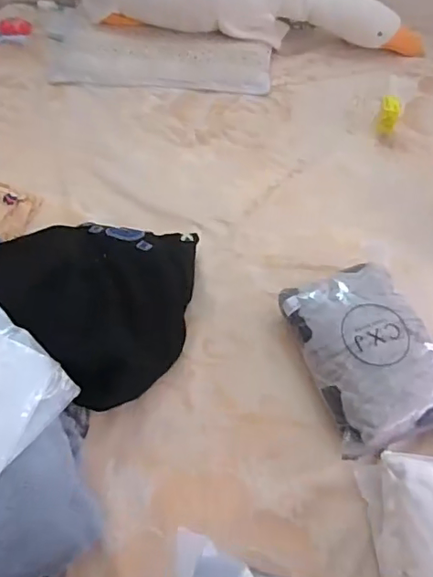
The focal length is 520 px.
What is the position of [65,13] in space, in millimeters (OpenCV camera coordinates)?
(-533, -972, 1768)

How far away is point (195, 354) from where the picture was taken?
109.4 centimetres

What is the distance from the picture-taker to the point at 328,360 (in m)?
1.01

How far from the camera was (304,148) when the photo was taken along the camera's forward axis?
1490mm

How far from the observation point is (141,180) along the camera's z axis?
1404 mm

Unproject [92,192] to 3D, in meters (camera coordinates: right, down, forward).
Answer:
(-0.312, -0.244, 1.294)

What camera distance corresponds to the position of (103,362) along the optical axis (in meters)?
1.06

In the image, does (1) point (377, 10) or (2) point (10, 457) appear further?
(1) point (377, 10)

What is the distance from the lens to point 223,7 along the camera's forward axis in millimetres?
1537

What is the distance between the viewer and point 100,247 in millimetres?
1160

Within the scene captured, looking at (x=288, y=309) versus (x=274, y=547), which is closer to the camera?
(x=274, y=547)

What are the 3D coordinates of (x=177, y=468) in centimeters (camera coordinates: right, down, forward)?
(-7.1, 32.7, 97.2)

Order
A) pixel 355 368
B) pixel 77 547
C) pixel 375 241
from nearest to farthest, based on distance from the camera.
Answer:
pixel 77 547 → pixel 355 368 → pixel 375 241

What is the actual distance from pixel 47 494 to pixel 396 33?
1614 mm

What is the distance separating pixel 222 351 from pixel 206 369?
0.05m

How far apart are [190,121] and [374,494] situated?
1.10 meters

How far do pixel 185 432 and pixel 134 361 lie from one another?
17.6 cm

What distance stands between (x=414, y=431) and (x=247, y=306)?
419 mm

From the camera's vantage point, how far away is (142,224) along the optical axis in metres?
1.25

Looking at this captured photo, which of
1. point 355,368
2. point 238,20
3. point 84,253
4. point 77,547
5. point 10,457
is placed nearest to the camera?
point 10,457

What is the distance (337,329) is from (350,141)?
28.14 inches

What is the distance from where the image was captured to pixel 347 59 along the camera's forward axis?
167.8 centimetres

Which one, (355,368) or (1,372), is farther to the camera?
(355,368)
